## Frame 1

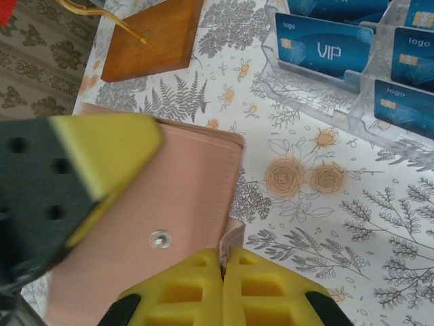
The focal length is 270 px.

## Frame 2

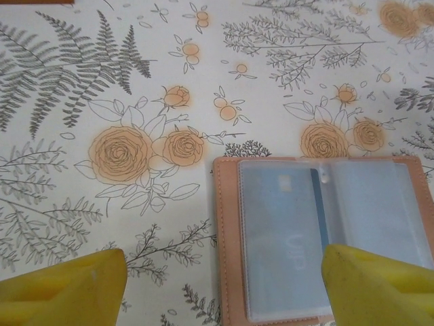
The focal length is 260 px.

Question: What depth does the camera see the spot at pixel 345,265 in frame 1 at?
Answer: Looks like 21.6 centimeters.

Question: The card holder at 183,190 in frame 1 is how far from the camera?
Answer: Somewhere near 11.5 centimeters.

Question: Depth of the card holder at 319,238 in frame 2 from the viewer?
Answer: I'd estimate 16.7 centimeters.

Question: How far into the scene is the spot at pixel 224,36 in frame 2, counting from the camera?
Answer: Looks like 21.8 centimeters.

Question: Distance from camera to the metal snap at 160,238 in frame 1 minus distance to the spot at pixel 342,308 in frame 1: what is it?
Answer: Something like -9.4 centimeters.

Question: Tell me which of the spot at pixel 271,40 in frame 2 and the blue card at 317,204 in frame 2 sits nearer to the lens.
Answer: Should be the blue card at 317,204 in frame 2.

